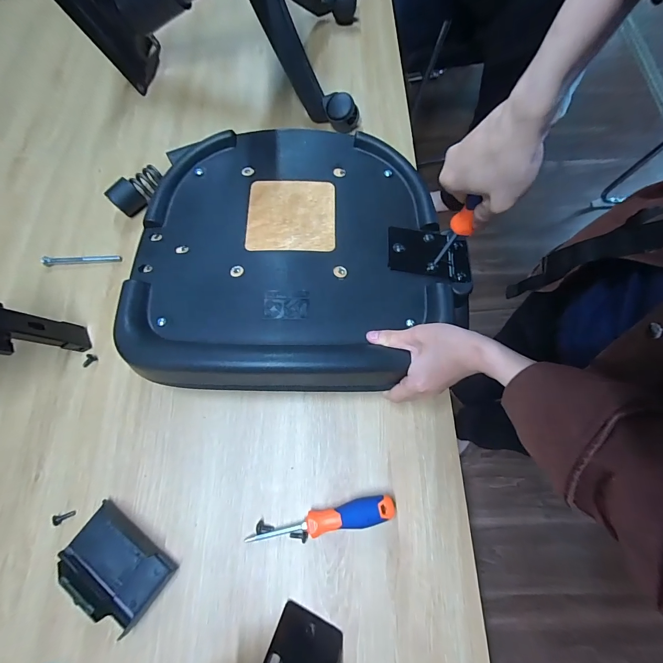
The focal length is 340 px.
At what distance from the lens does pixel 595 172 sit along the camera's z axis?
1.631 meters

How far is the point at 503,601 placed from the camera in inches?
40.85

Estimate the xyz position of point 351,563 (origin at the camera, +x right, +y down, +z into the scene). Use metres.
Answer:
(0.025, 0.283, 0.417)

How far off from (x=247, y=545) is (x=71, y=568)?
0.684ft

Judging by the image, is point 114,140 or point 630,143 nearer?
point 114,140

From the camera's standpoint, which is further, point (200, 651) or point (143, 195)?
point (143, 195)

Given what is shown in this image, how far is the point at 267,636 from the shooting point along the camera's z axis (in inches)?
15.39

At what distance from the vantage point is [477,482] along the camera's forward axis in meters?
1.164

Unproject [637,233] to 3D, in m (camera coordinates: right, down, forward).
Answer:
(0.279, -0.089, 0.311)

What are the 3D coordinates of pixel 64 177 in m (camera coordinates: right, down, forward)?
(-0.488, -0.282, 0.624)

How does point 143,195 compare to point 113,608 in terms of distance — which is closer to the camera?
point 113,608

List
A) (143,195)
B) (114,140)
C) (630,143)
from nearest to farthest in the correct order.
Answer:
1. (143,195)
2. (114,140)
3. (630,143)

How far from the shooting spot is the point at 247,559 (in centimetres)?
41.8

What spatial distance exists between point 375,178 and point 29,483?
2.129 feet

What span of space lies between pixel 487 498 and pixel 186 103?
139.1 cm

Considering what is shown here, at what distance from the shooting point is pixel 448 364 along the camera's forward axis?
370 millimetres

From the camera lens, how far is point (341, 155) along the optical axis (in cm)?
53.4

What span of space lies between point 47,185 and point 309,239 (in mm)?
516

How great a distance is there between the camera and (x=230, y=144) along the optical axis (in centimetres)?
53.7

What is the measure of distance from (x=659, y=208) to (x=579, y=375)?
0.190 metres

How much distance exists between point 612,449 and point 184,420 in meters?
0.473

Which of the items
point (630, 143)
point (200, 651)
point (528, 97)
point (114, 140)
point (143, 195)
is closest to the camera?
point (528, 97)

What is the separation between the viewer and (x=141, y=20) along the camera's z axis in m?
0.623
